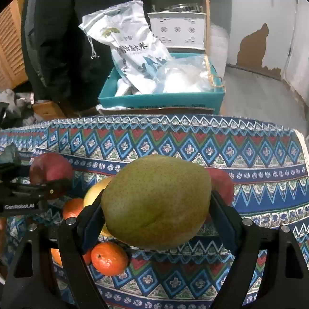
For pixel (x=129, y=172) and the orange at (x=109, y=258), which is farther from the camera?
Looks like the orange at (x=109, y=258).

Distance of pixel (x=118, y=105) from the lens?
It's about 38.4 cm away.

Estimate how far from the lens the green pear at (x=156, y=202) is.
Maybe 8.2 cm.

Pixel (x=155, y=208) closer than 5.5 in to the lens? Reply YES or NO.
YES

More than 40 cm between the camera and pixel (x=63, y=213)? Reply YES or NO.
NO

